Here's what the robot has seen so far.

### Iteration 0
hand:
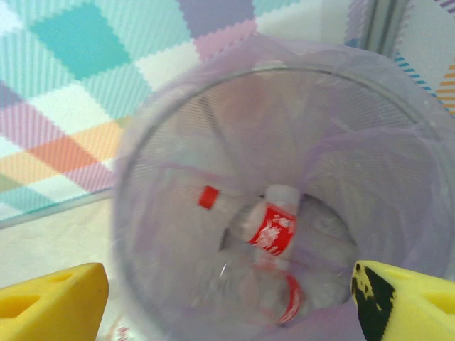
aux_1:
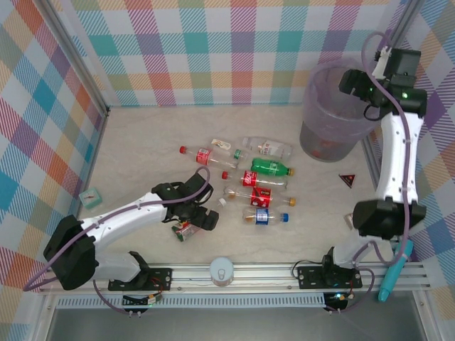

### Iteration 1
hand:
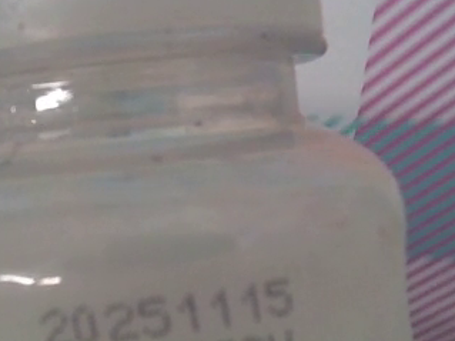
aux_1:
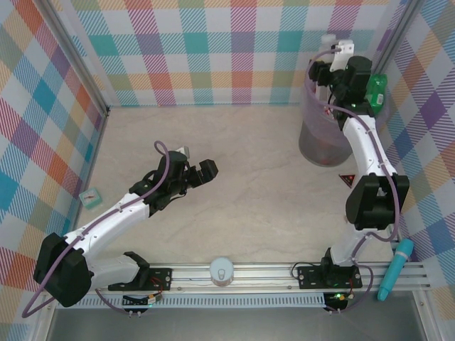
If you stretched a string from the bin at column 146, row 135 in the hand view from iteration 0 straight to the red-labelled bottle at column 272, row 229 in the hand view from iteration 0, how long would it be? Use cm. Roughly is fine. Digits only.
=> 19
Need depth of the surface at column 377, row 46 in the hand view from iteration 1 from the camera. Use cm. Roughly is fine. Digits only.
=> 28
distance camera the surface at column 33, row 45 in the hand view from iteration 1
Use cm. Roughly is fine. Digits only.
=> 7
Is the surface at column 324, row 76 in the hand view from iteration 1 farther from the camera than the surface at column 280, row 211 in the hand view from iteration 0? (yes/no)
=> no
